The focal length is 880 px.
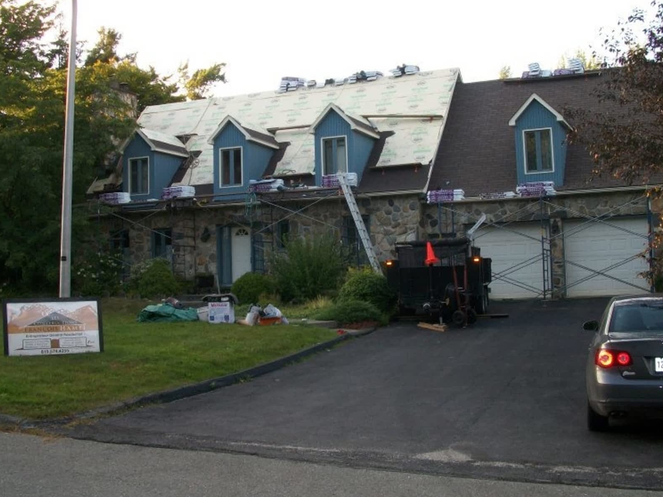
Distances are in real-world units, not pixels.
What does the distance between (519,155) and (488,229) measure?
241 cm

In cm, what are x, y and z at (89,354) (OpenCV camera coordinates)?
(-397, 173, 1444)

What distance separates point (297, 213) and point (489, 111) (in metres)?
7.64

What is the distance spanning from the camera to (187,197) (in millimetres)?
28305

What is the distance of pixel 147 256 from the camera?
30.4 m

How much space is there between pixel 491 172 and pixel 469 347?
35.5ft

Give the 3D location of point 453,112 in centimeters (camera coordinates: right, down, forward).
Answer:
(421, -470, 3039)

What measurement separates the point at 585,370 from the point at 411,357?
11.5 feet

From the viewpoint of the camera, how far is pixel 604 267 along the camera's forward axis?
25810 millimetres

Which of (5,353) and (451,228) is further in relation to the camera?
(451,228)

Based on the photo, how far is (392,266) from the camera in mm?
21665

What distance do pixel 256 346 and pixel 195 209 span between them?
13.8 metres

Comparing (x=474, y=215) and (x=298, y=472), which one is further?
(x=474, y=215)

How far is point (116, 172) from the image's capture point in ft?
104

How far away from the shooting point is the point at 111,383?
12.6 m

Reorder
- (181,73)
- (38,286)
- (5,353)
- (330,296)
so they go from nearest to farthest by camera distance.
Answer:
(5,353) → (330,296) → (38,286) → (181,73)

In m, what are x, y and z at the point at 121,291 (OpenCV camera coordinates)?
(-6.82, 1.41, 28.56)

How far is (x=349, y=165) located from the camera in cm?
2719

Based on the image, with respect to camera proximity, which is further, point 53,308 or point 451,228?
point 451,228

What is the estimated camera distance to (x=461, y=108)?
30.6 meters

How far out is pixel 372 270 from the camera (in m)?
23.5

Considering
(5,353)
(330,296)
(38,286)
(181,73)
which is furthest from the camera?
(181,73)

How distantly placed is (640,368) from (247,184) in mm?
20184
